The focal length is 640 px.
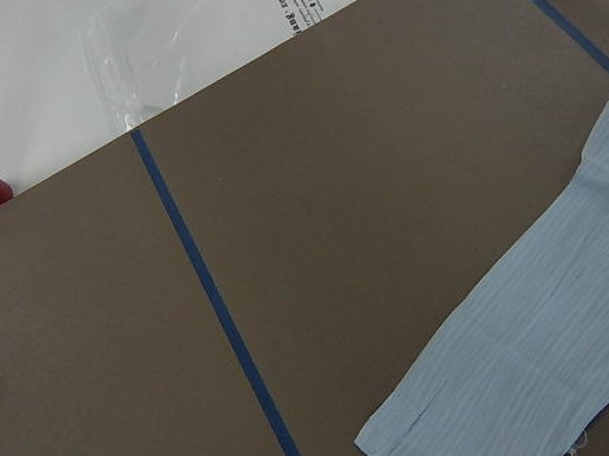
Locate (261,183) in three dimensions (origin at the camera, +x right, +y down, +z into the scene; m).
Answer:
(-0.039, -0.040, 0.588)

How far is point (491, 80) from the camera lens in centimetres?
57.5

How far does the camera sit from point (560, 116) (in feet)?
1.784

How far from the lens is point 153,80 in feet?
2.650

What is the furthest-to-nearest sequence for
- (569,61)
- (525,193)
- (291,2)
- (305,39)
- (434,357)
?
1. (291,2)
2. (305,39)
3. (569,61)
4. (525,193)
5. (434,357)

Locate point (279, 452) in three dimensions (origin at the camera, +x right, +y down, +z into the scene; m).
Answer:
(-0.019, 0.168, 0.486)

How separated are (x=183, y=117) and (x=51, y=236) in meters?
0.167

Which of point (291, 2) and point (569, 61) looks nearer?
point (569, 61)

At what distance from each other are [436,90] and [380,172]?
9.8 centimetres

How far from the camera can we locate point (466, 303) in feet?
1.629

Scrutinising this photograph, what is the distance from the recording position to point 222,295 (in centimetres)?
55.1

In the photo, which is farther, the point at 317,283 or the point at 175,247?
the point at 175,247

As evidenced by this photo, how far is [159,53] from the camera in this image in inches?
32.53

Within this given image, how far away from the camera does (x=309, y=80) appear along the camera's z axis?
62.3 cm

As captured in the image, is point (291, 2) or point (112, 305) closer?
point (112, 305)

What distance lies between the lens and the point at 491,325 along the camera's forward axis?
1.590 ft

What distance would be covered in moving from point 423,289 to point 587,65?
0.256 metres

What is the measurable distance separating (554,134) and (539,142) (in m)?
0.015

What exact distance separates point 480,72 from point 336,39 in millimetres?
148

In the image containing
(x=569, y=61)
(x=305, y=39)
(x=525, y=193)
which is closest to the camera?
(x=525, y=193)

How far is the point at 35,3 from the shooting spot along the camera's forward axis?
3.026 feet

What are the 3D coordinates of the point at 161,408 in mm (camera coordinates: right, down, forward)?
(-113, 144, 523)

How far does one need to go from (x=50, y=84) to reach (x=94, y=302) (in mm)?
396
